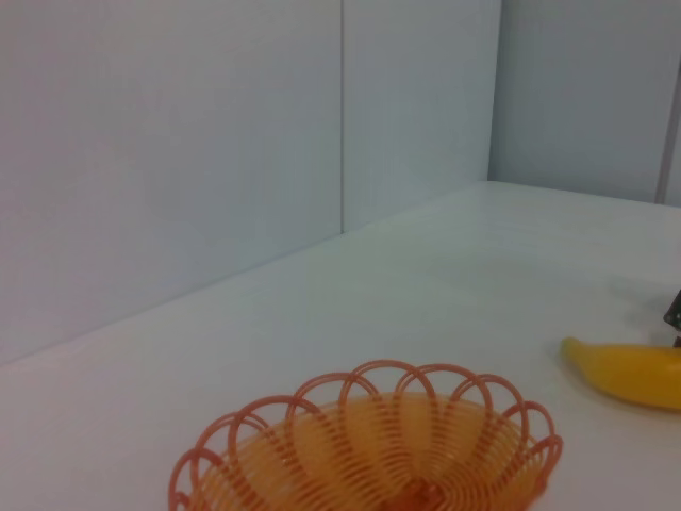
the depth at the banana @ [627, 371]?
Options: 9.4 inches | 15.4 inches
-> 15.4 inches
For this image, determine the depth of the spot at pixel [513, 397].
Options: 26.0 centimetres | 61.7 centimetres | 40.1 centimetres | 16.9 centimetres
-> 40.1 centimetres
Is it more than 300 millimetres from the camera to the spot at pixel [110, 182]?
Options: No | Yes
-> Yes
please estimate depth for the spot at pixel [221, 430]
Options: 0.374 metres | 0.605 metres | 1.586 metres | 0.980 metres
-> 0.374 metres
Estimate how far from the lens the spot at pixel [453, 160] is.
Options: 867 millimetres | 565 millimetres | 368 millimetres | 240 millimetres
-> 867 millimetres
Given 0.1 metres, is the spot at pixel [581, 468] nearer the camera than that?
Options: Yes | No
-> No
